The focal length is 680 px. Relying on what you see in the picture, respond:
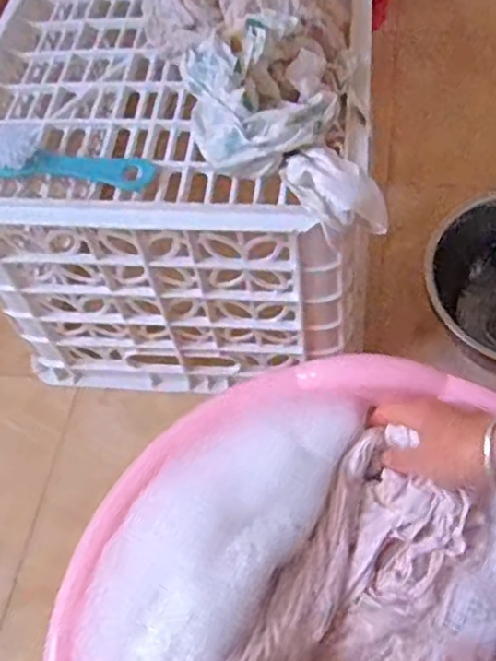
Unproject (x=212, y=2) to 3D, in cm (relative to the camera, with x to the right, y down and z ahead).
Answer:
(-2.8, -25.9, 53.1)

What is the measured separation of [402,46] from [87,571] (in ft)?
2.784

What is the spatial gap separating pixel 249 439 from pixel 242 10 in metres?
0.325

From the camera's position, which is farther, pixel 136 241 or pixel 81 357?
pixel 81 357

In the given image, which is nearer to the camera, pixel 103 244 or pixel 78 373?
pixel 103 244

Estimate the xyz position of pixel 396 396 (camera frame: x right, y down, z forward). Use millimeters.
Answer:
(112, 49, 505)

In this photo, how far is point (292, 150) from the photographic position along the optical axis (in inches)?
19.30

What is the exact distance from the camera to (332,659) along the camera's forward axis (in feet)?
1.509

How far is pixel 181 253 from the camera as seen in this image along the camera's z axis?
0.525 metres

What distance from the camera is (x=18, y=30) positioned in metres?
0.645

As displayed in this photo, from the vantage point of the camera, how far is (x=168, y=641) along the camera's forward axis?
1.406ft

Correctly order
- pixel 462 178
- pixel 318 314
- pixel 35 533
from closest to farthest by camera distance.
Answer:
pixel 318 314 < pixel 35 533 < pixel 462 178

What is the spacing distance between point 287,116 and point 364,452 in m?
0.248

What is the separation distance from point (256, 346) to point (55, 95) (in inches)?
10.93

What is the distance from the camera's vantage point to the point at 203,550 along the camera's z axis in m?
0.461

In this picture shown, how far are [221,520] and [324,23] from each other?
390 mm

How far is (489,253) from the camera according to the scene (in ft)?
2.290

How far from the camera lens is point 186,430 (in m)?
0.503

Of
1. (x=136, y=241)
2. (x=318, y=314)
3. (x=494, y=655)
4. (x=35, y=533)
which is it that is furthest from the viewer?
(x=35, y=533)

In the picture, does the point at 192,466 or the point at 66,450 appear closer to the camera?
the point at 192,466

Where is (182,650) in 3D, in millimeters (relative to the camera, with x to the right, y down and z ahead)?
(-39, 194, 426)

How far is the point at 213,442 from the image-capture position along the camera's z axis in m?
0.496

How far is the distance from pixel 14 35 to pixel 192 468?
1.445ft
